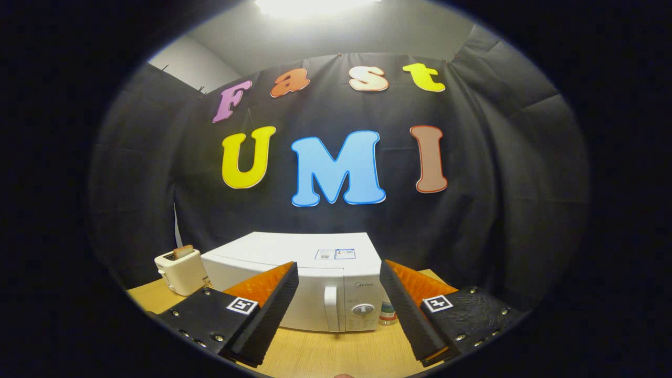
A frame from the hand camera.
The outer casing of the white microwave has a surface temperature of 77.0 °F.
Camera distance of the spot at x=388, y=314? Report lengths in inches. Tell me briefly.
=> About 10.8 inches.
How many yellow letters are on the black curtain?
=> Two yellow letters
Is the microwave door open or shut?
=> The microwave door is shut.
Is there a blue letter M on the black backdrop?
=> Yes, there is a blue letter M on the backdrop.
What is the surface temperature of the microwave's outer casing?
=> The microwave's outer casing is at 77.0 °F.
